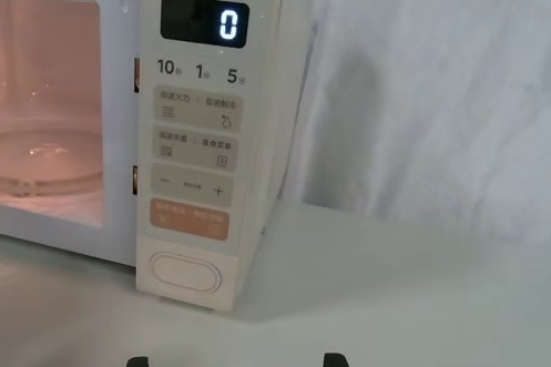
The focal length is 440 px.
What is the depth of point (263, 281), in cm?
41.2
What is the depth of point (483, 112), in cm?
54.4
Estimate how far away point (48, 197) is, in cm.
41.2
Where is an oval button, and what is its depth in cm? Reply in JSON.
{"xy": [180, 271], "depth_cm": 33.8}
